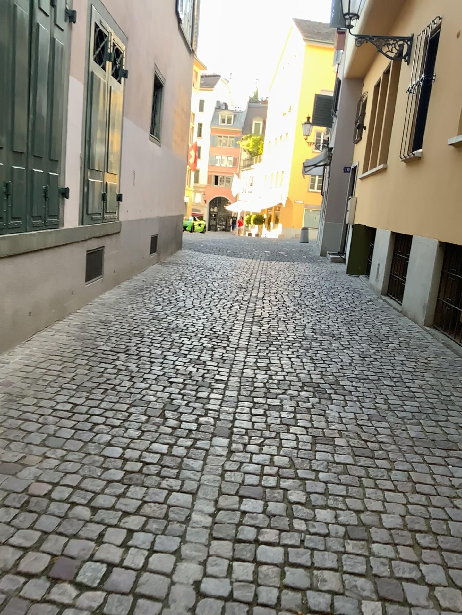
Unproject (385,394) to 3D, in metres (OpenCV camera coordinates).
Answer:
(1.10, 0.66, 3.62)

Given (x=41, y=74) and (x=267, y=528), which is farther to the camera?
(x=41, y=74)

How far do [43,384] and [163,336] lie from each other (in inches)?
57.1

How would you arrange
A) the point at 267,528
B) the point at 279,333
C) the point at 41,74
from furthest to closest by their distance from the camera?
the point at 279,333, the point at 41,74, the point at 267,528

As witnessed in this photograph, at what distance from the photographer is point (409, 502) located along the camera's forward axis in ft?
7.38

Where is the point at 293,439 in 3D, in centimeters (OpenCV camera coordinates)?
(35, 76, 280)

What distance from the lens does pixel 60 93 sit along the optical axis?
164 inches

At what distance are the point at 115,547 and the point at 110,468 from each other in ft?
1.76

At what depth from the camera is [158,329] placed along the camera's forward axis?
4.72m

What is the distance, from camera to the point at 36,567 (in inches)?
66.7

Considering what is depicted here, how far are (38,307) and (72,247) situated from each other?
88cm

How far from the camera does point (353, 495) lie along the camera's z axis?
7.47 ft

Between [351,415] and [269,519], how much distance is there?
50.3 inches

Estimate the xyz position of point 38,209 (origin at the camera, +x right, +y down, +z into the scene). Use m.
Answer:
(-1.52, -0.73, 4.05)

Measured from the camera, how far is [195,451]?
2.59 metres

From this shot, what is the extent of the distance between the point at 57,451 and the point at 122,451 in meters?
0.30

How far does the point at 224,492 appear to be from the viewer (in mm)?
2250

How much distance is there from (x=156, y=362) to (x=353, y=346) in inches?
77.0

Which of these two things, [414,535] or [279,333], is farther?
[279,333]

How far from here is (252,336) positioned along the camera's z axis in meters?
4.84

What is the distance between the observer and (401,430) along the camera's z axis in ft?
9.88

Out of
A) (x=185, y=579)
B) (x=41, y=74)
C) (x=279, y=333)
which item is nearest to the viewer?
(x=185, y=579)
